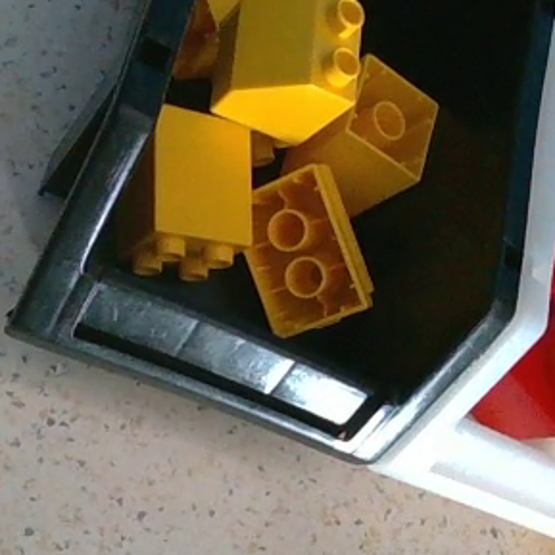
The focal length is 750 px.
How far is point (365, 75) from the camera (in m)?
0.237
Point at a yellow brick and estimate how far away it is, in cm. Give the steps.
Location: (290, 43)
Edge pixels: (219, 54), (357, 75)
Size in pixels = √((357 − 219)² + (75 − 54)²) = 140 px
Actual size ≈ 4.1 cm
Depth = focal length × actual size / size in pixels = 750 × 4.1 / 140 = 22.0 cm
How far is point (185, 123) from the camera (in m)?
0.215
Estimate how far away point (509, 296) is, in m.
0.203
